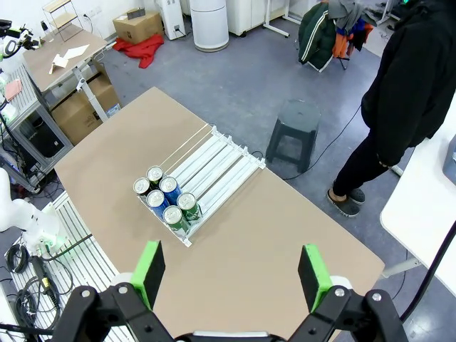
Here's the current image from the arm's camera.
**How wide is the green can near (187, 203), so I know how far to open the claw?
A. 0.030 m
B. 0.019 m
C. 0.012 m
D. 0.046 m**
D. 0.046 m

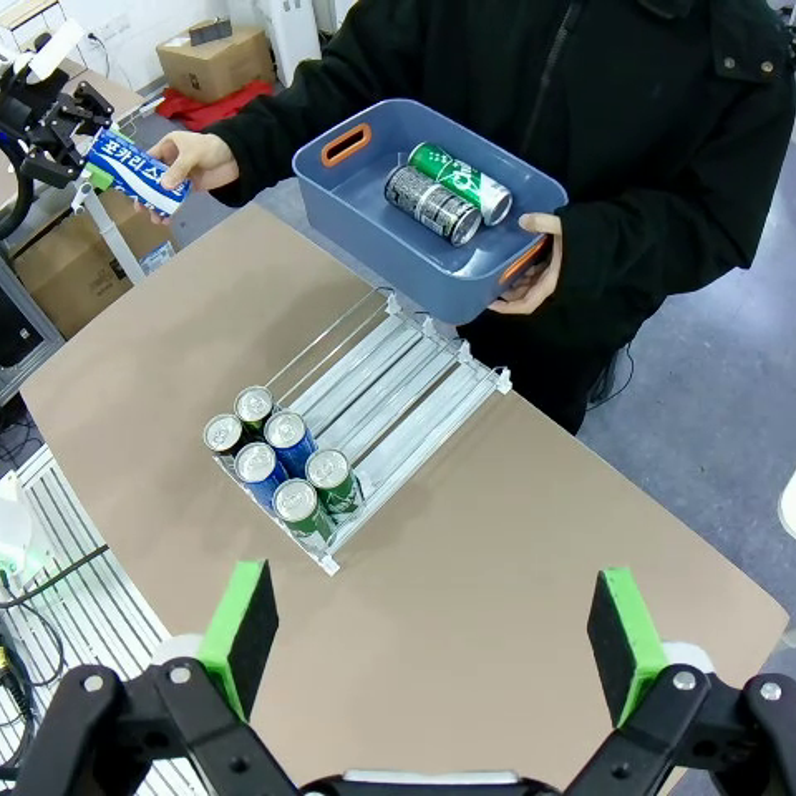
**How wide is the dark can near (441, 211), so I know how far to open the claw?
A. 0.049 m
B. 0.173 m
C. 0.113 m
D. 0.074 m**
A. 0.049 m

